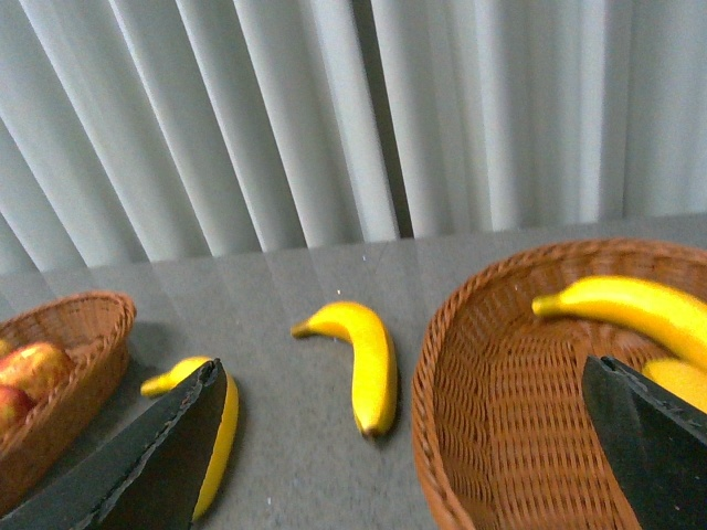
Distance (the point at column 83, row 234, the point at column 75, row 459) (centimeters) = 55
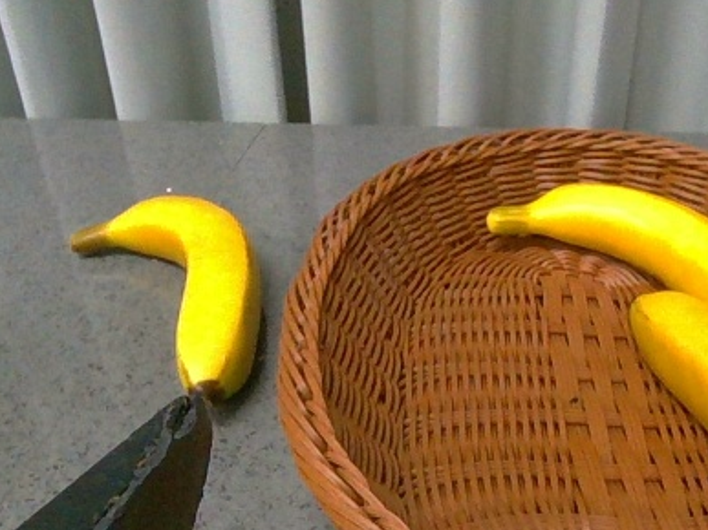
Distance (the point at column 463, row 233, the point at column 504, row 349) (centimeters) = 10
